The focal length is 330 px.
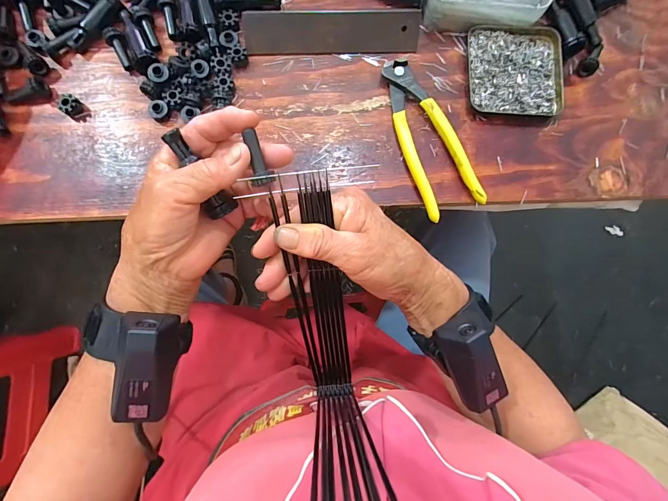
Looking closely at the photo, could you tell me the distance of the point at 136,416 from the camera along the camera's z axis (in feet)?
0.695

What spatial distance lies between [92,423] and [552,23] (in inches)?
21.40

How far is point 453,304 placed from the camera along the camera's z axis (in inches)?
10.13

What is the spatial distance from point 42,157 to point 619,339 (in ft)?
4.519

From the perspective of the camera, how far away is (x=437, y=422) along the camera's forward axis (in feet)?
0.882

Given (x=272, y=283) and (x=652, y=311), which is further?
(x=652, y=311)

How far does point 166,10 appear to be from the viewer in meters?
0.332

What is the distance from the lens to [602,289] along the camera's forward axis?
1.018 m

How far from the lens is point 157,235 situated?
0.215 meters

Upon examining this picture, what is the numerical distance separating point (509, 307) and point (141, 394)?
1.052 metres

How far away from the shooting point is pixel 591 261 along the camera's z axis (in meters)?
1.039

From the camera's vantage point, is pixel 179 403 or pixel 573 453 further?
pixel 179 403

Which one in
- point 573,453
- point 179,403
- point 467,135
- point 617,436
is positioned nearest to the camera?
point 573,453

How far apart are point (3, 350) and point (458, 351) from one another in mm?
1078

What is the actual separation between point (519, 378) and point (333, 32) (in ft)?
1.181

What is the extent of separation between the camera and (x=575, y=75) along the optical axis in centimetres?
35.0

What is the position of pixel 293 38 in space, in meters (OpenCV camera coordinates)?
(-0.041, -0.214, 0.335)

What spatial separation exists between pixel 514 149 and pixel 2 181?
1.643 ft

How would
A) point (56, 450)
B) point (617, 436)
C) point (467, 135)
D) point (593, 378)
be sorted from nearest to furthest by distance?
point (56, 450)
point (467, 135)
point (617, 436)
point (593, 378)

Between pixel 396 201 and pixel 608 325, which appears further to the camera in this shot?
pixel 608 325

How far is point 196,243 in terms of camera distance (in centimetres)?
24.4

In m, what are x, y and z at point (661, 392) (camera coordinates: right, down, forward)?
(0.986, 0.426, 0.998)

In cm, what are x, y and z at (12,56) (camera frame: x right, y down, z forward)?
(-31.7, -19.1, 32.6)
